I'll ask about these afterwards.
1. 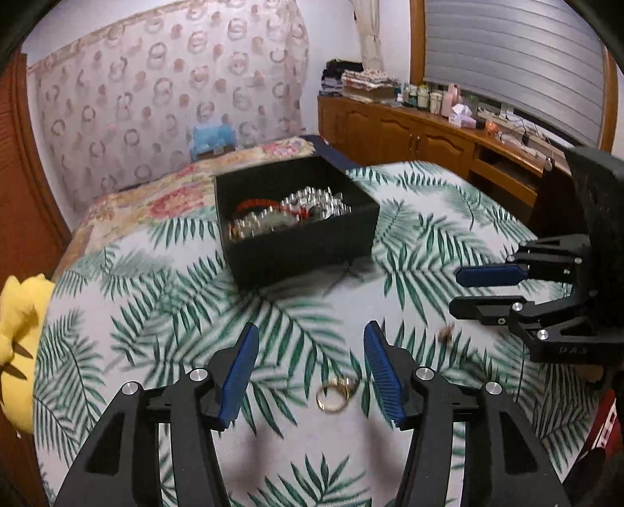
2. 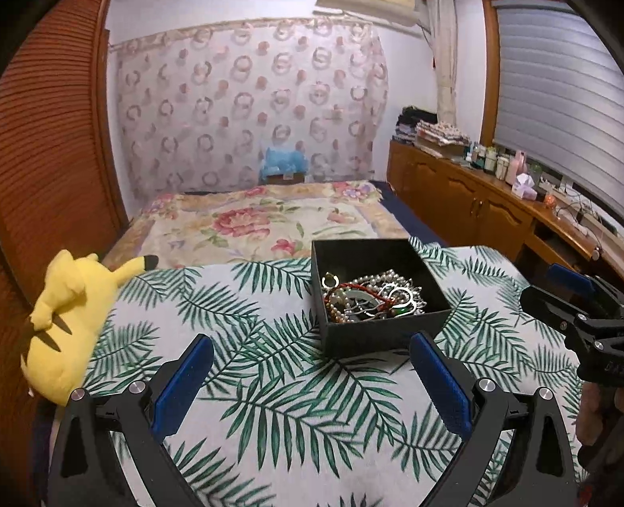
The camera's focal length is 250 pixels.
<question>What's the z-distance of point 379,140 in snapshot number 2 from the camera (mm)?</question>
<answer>I'd say 2042 millimeters.</answer>
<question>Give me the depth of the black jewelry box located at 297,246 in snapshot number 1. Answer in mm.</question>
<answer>It's 189 millimeters away.</answer>
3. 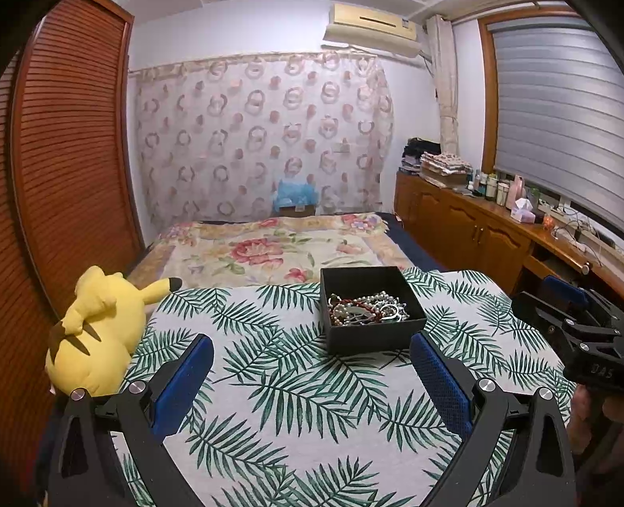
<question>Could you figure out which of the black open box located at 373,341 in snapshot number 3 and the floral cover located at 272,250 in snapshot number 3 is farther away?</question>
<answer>The floral cover is further.</answer>
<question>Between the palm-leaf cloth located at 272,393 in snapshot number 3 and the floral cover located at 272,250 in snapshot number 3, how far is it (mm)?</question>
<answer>Just about 980 millimeters.</answer>
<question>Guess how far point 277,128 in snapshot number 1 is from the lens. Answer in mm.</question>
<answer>1927 millimeters from the camera.</answer>
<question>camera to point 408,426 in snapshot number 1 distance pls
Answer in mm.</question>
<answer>It's about 58 millimeters away.</answer>
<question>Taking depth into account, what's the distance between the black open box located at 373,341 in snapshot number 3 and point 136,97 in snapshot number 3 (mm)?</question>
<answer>That's roughly 2529 millimeters.</answer>
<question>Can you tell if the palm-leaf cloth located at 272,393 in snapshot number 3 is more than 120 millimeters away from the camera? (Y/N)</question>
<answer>Y.</answer>
